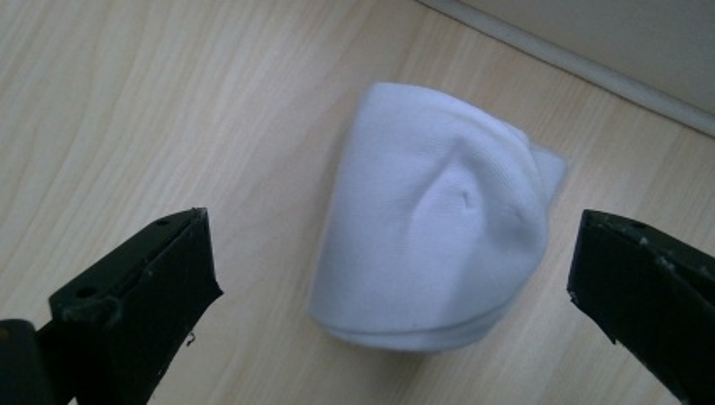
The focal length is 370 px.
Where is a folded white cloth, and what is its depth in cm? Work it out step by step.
Position in the image: (434, 228)
Edges: (405, 350), (468, 103)
Span in pixels = √((468 − 405)² + (350 − 103)²) = 255 px
Real span ≈ 8.6 cm
Depth = focal length × real span / span in pixels = 370 × 8.6 / 255 = 12.5 cm
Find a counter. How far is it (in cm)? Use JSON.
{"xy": [127, 108], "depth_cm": 18.2}
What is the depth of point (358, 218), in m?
0.123
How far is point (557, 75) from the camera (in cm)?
16.2
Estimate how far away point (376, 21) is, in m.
0.173
